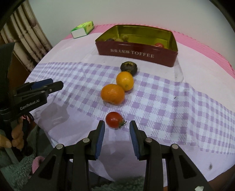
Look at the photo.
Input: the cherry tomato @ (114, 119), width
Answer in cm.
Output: Close to 2.8 cm.
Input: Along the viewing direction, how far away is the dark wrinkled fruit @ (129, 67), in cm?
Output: Looks like 18.8 cm.
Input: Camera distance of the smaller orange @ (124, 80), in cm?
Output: The camera is 16.3 cm from the smaller orange @ (124, 80).
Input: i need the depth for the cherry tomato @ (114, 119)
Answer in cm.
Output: Depth: 14.0 cm.
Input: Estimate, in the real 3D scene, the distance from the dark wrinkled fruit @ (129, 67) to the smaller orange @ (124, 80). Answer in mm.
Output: 44 mm
